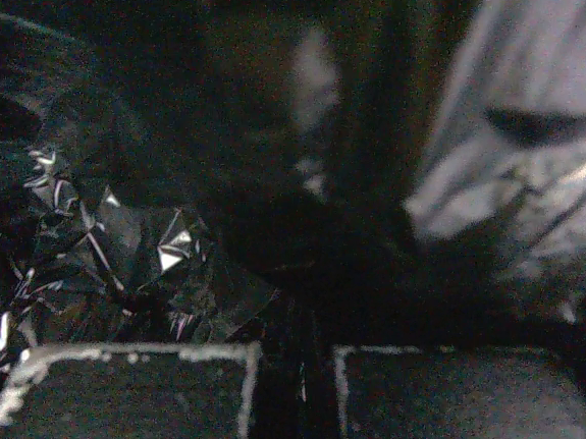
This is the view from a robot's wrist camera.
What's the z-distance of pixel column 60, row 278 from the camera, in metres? 0.157
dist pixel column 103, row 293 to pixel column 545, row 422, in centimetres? 16.4
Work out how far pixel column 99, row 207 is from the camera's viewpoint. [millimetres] 161
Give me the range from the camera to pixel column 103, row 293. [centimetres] 16.2
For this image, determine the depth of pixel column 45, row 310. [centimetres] 15.3
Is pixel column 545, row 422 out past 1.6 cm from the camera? yes
